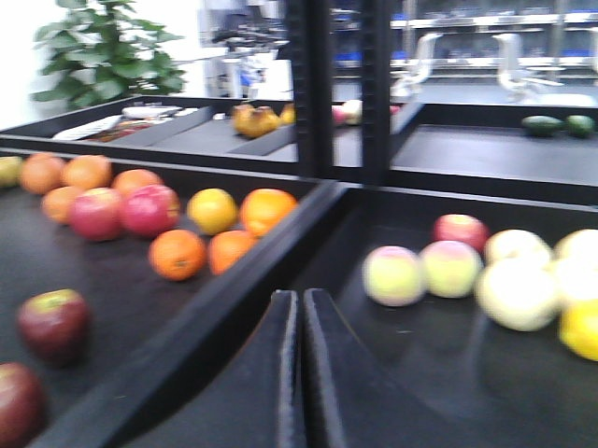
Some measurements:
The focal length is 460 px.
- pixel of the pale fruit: x=519, y=290
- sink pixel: not visible
